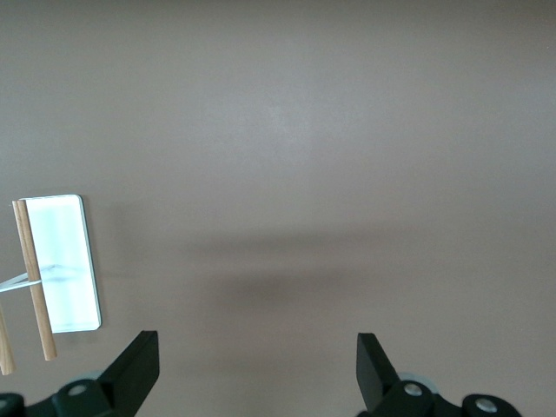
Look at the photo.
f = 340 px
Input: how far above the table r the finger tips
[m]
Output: I'd estimate 0.401 m.
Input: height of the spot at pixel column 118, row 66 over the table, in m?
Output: Its height is 0.000 m.
